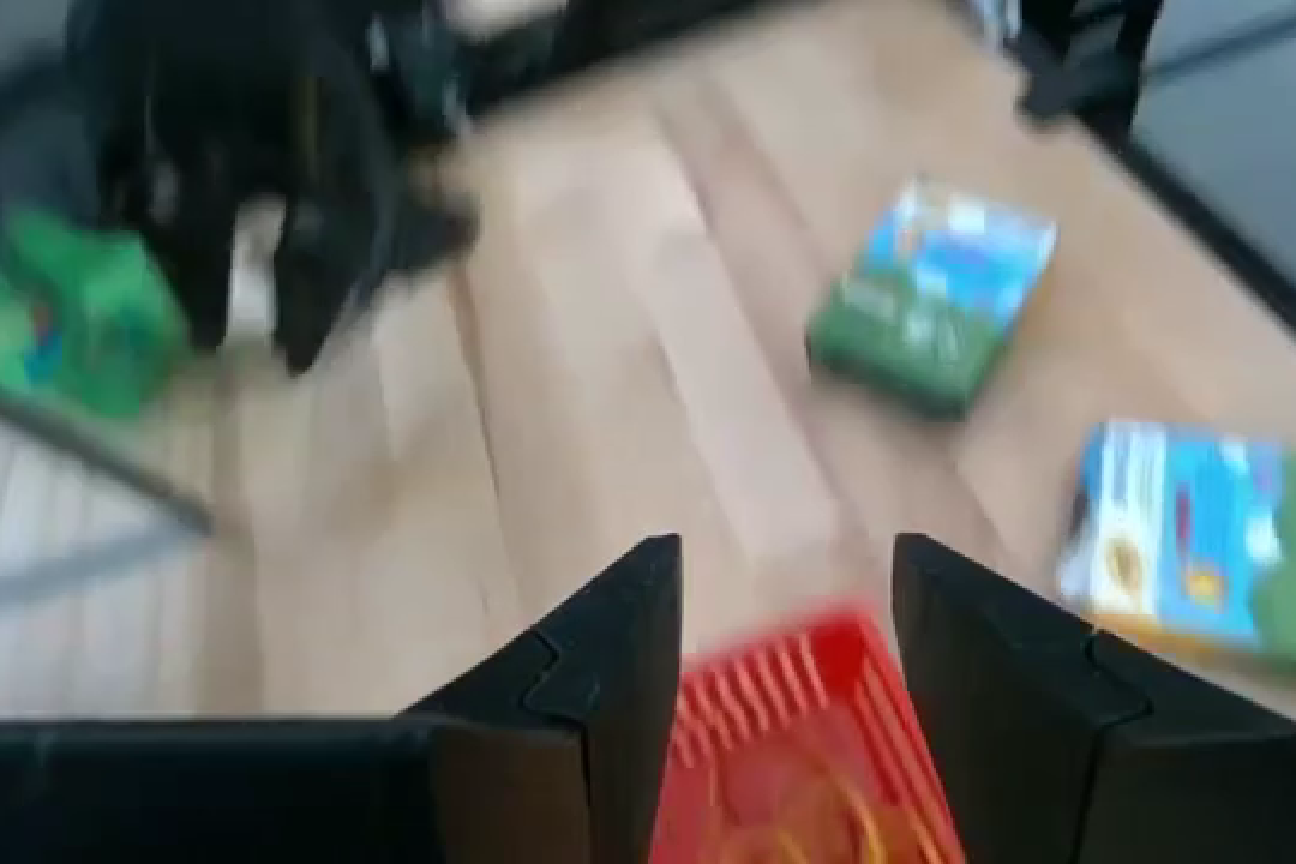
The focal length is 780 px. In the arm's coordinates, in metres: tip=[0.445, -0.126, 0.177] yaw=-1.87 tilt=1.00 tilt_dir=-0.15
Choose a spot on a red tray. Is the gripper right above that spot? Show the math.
Red tray: at (802, 783)
Spot straight below the gripper: (881, 812)
Error right in the image ~ -0.024 m
Error up in the image ~ 0.011 m
Image right, in the arm's axes = (cos(yaw), sin(yaw)) = (cos(-1.87), sin(-1.87)) = (-0.295, -0.956)
Image up, in the arm's axes = (-sin(yaw), cos(yaw)) = (0.956, -0.295)
Move = error right * image right + error up * image up = -0.024 * (-0.295, -0.956) + 0.011 * (0.956, -0.295) = (0.018, 0.020) m
Goal = tip + move = (0.445, -0.126) + (0.018, 0.020) = (0.463, -0.106) m
Distance to move = sqrt(0.018**2 + 0.020**2) = 0.027 m
Lined up (within 0.02 m)? 0.027 >= 0.02, so no
